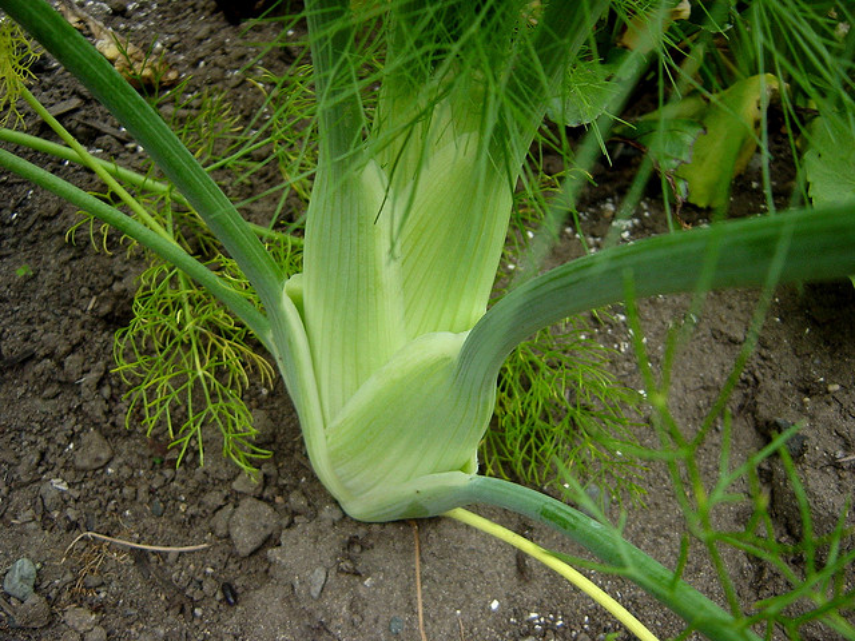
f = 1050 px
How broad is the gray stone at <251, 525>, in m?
0.020 meters

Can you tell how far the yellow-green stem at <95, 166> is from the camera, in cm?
45.7 centimeters

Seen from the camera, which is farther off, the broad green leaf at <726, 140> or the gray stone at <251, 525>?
the broad green leaf

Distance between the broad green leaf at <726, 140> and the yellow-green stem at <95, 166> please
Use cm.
31.5 centimeters

